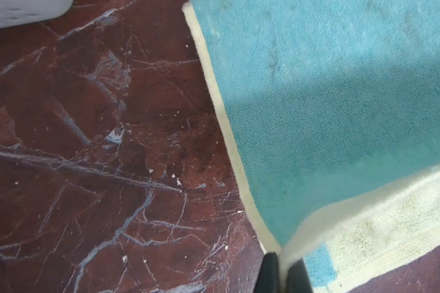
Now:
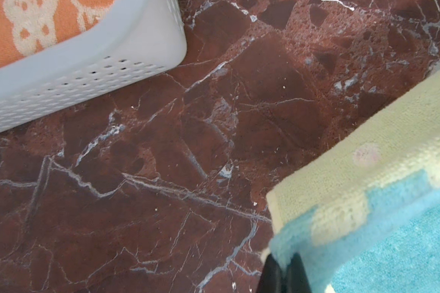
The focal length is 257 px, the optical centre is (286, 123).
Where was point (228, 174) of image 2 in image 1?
[117, 139]
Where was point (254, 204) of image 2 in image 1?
[149, 171]
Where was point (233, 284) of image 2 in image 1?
[124, 258]
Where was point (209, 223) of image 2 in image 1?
[93, 194]
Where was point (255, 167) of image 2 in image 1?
[152, 131]
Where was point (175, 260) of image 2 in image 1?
[46, 240]
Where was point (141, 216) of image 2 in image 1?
out of view
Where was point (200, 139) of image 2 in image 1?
[80, 99]
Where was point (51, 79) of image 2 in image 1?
out of view
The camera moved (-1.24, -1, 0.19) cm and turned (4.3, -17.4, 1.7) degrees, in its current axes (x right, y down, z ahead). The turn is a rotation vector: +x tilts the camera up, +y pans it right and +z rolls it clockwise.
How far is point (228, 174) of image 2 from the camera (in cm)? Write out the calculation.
In image 1: (117, 139)
Lens distortion: small
Corrected for the turn = (117, 139) rotated by (-4.3, 17.4, -1.7) degrees = (213, 159)
Disparity in x = 213 − 228 = -15 px
Pixels from centre = 213 − 286 = -73 px
Depth = (focal length × move right − pixels from centre × move ahead) / disparity = (257 × (-1.24) − (-73) × 0.19) / (-15) = (-318.68 − (-13.87)) / (-15) = -304.81 / (-15) = 20.3 cm
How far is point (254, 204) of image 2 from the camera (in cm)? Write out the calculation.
In image 1: (149, 171)
Lens distortion: small, but non-square pixels can throw off triangulation
Estimated depth ≈ 19.7 cm
